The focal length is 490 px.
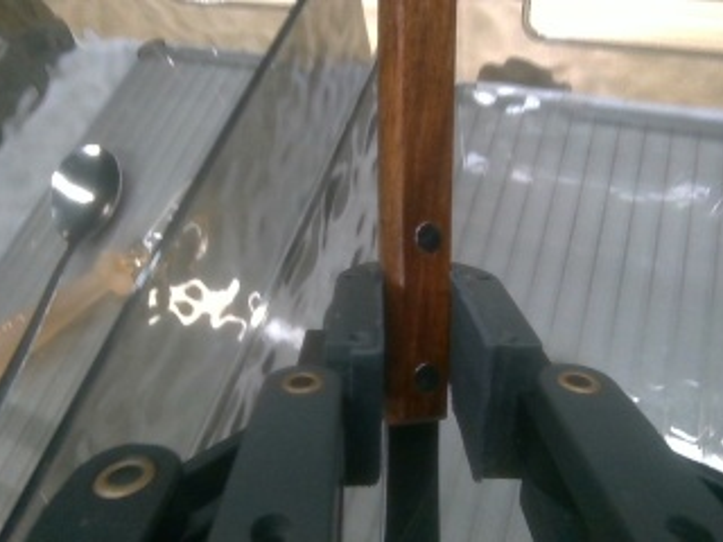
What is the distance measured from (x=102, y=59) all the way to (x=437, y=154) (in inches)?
10.37

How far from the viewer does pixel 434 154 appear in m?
0.08

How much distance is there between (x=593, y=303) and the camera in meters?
0.18

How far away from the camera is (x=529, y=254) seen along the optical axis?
19.4cm

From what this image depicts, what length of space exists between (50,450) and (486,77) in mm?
222

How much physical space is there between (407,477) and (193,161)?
0.671 ft

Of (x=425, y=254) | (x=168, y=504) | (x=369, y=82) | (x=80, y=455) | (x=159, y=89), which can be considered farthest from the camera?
(x=159, y=89)

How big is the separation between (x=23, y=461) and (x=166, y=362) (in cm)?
10.3

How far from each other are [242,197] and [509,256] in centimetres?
10.5

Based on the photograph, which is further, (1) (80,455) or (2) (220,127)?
(2) (220,127)

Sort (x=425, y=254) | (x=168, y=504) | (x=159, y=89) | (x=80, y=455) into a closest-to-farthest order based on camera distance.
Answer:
(x=168, y=504)
(x=425, y=254)
(x=80, y=455)
(x=159, y=89)

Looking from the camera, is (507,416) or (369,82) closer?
(507,416)

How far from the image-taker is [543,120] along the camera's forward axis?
22.0 cm

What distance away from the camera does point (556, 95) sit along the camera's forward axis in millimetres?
222

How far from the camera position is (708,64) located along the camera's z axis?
0.19m

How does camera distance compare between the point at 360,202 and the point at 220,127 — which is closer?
the point at 360,202

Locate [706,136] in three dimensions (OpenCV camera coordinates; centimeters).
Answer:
(14.4, -5.6, 20.1)

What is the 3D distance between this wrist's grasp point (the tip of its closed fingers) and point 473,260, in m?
0.09

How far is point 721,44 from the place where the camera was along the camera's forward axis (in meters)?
0.18

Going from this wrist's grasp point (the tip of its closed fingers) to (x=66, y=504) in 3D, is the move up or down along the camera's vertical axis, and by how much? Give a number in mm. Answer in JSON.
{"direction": "down", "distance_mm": 18}

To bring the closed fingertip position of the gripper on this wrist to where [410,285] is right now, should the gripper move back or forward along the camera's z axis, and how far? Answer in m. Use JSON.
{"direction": "back", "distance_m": 0.024}

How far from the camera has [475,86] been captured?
0.772 feet

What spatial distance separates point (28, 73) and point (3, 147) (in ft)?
0.13

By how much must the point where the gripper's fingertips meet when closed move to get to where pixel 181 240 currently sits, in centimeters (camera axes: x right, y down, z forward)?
(-6.1, -1.5, 2.7)

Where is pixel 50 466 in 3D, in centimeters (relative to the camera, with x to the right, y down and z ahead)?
(-7.2, 4.5, 11.4)

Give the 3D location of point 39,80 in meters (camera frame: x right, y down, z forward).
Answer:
(-0.159, -0.095, 0.244)

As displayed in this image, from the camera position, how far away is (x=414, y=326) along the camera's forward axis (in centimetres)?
9.0
